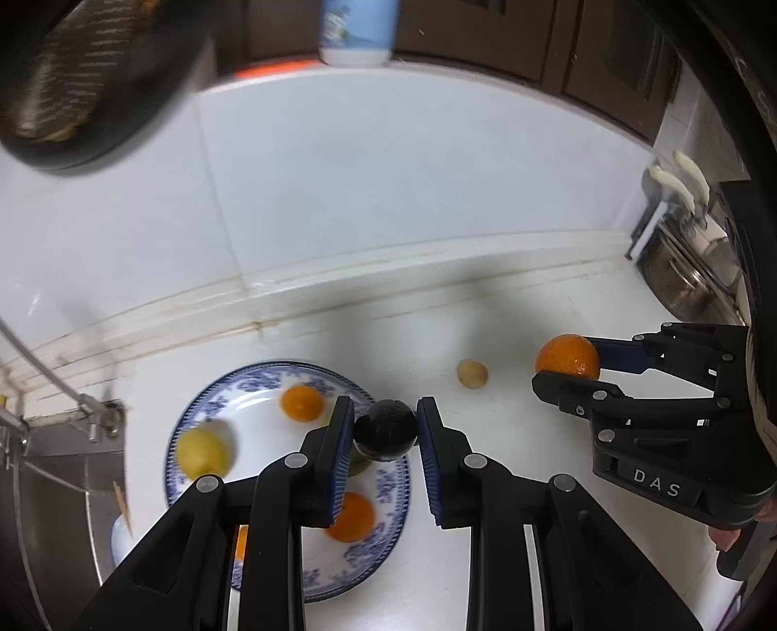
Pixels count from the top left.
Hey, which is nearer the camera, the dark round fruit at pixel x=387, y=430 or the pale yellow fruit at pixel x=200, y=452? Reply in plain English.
the dark round fruit
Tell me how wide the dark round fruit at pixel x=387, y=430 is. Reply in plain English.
I'd put it at 28 millimetres.
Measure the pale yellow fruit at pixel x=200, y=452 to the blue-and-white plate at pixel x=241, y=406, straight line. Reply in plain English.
My estimate is 69 millimetres.
